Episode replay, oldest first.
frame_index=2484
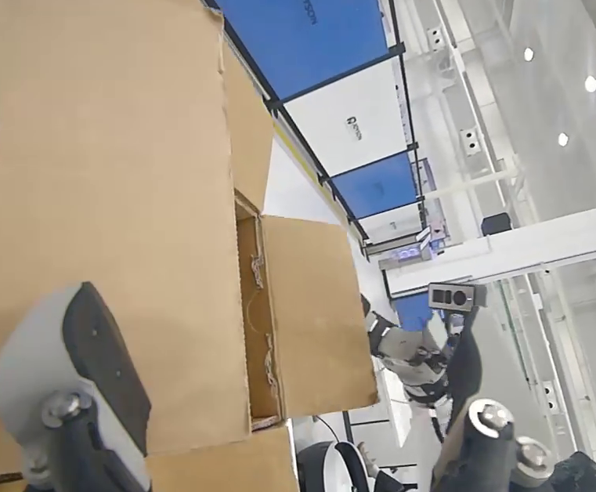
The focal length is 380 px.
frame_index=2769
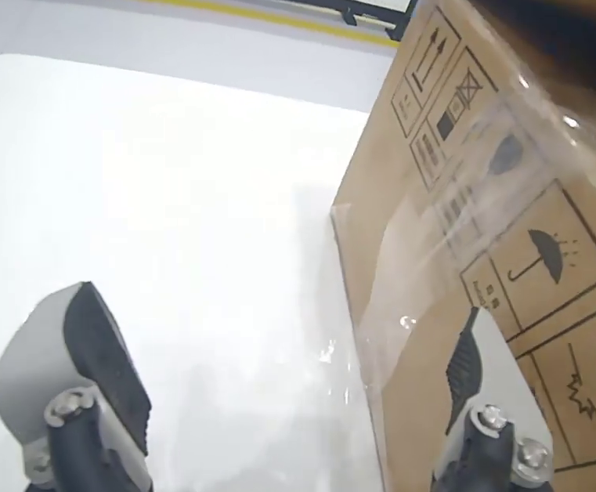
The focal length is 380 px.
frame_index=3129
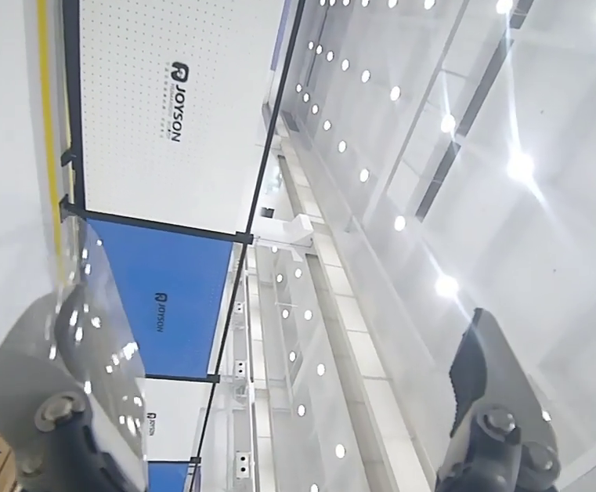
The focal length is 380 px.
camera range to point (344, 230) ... 39 feet.
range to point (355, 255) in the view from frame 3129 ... 36 feet.
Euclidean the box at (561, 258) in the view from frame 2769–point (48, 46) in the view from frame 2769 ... 6 feet.
